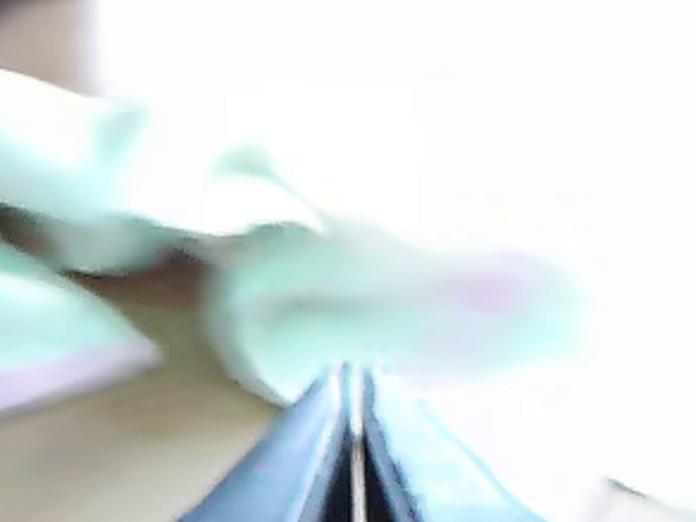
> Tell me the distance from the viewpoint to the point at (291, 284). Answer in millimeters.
350 millimeters
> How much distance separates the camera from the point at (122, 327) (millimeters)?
334 millimeters
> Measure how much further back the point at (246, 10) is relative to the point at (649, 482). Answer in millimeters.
206 millimeters
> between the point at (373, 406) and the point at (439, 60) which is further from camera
the point at (439, 60)
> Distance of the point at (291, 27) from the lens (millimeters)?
506 millimeters
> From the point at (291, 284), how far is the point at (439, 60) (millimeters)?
186 millimeters
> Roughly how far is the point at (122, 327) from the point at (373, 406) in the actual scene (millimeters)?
226 millimeters
